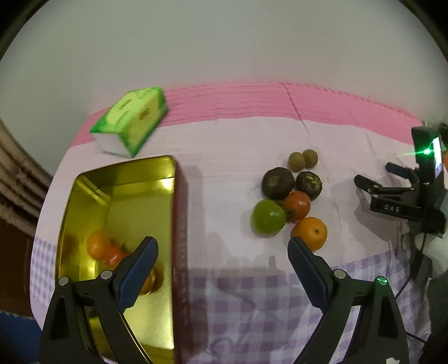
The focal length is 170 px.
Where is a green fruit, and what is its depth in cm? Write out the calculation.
Position in the image: (268, 216)
Edge pixels: (256, 233), (278, 204)
Size in the image = √((278 − 256)² + (233 − 204)²) = 36 px
True size ≈ 3.8 cm
Depth = focal length × true size ÷ size in the image = 170 × 3.8 ÷ 36 = 17.9 cm
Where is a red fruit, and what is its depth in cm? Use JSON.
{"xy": [115, 256], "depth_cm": 15.7}
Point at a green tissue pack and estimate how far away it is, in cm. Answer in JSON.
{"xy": [132, 120], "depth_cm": 23.2}
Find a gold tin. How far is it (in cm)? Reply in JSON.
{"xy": [84, 190], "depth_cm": 21.0}
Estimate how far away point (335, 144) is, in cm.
24.4
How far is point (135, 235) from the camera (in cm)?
19.5
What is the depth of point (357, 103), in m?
0.30
